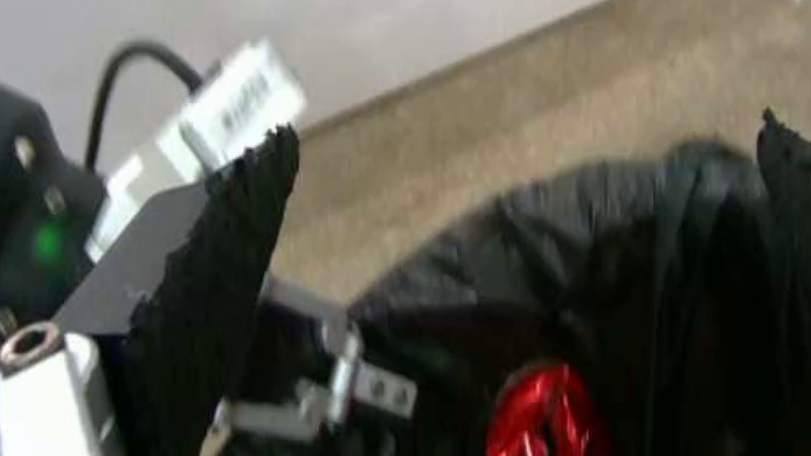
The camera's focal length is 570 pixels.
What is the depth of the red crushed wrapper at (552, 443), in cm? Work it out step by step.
Real size ≈ 5.1 cm
Edge pixels: (486, 450), (604, 439)
Size in the image = √((604 − 486)² + (450 − 439)²) = 119 px
Depth = focal length × real size / size in the image = 570 × 5.1 / 119 = 24.4 cm
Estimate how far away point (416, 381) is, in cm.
24.3
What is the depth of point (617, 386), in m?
0.23
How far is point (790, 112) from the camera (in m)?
0.71
